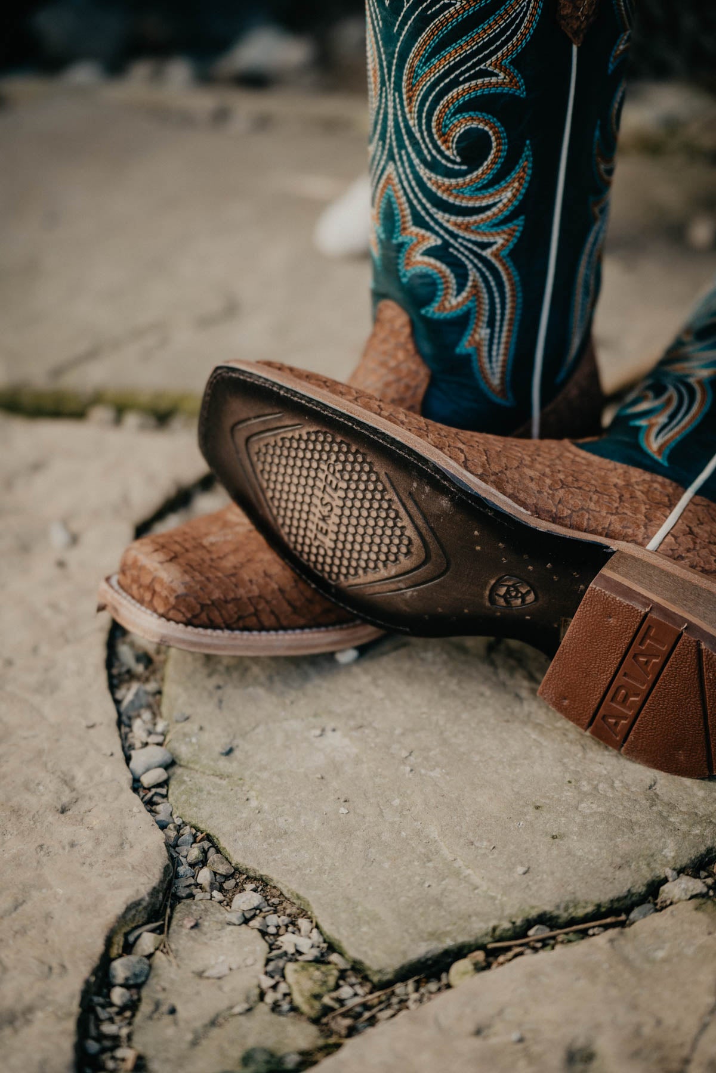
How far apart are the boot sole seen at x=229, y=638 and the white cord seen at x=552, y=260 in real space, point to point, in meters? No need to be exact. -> roughly 0.26 meters
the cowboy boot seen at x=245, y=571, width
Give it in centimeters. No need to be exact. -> roughly 10 centimeters
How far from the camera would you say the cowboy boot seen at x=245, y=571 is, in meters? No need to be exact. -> roughly 0.67 meters
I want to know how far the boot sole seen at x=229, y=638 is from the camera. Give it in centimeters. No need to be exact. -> roughly 66 centimeters
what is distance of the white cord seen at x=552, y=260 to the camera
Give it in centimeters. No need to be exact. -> roughly 69 centimeters
